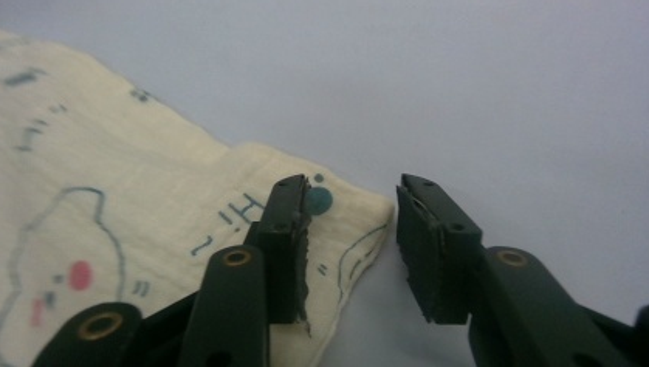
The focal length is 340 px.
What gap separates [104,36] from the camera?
0.179 m

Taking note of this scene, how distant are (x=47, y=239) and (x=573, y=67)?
21.0 cm

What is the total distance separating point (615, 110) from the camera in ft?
0.439

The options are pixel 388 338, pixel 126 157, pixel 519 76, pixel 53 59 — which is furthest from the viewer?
pixel 53 59

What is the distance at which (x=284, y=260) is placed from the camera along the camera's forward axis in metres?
0.074

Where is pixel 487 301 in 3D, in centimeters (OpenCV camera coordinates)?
(3.1, 2.2, 6.4)

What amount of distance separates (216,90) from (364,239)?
0.334 feet

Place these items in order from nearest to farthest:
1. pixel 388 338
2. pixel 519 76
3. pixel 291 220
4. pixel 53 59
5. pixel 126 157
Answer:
pixel 291 220, pixel 388 338, pixel 126 157, pixel 519 76, pixel 53 59

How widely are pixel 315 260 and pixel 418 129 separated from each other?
72 mm

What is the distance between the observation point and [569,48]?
0.504ft

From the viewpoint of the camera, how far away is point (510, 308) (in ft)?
0.187

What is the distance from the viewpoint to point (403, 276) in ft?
0.344

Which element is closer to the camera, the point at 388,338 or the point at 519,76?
the point at 388,338

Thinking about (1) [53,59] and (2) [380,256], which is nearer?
(2) [380,256]

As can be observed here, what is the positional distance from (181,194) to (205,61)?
87 mm

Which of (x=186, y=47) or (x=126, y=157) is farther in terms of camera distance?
(x=186, y=47)

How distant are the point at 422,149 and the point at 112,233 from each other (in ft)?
0.356

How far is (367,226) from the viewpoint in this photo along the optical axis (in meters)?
0.095

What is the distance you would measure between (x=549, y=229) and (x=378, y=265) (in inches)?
2.30

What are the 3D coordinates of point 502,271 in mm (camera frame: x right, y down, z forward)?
(34, 17, 64)

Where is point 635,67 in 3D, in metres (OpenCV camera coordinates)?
(0.135, -0.051, 0.145)

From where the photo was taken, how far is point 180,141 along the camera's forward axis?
12.6cm

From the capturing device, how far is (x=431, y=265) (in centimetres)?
7.4
